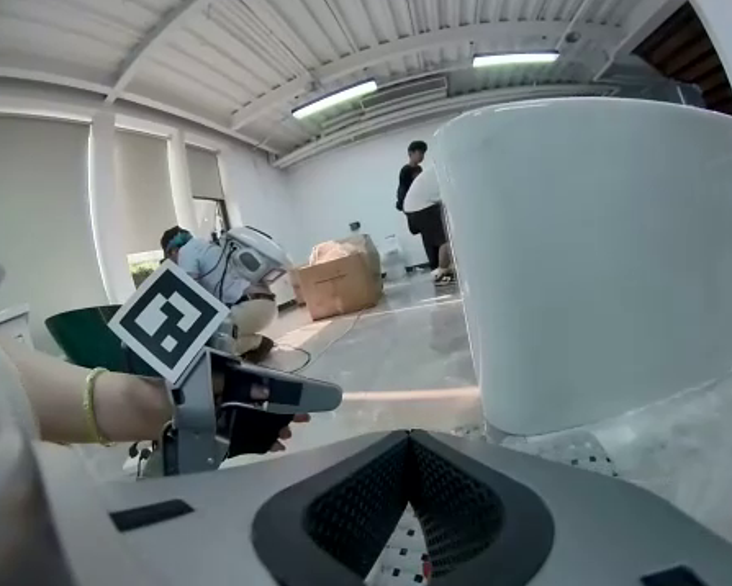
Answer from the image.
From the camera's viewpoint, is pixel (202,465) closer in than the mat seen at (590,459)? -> Yes.
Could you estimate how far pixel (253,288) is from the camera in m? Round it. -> Approx. 1.4 meters.
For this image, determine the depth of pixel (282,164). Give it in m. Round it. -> Approx. 4.4 meters.
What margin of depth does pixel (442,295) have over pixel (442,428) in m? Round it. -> Approx. 1.3 meters.
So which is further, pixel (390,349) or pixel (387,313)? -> Pixel (387,313).
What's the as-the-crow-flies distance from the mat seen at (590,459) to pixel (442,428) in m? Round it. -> Approx. 0.3 meters.
